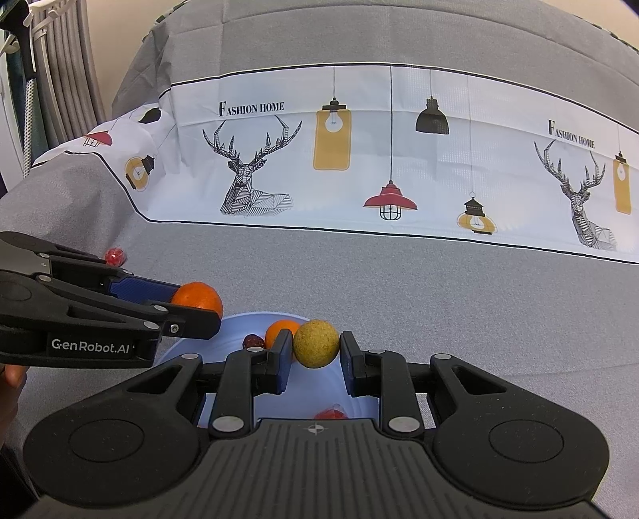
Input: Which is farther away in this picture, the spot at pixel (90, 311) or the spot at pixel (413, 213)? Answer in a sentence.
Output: Of the spot at pixel (90, 311) and the spot at pixel (413, 213), the one sitting further away is the spot at pixel (413, 213).
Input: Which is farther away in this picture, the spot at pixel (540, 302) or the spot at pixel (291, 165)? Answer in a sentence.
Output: Of the spot at pixel (540, 302) and the spot at pixel (291, 165), the one sitting further away is the spot at pixel (291, 165).
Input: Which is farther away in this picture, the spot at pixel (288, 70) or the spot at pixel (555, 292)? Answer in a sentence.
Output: Of the spot at pixel (288, 70) and the spot at pixel (555, 292), the one sitting further away is the spot at pixel (288, 70).
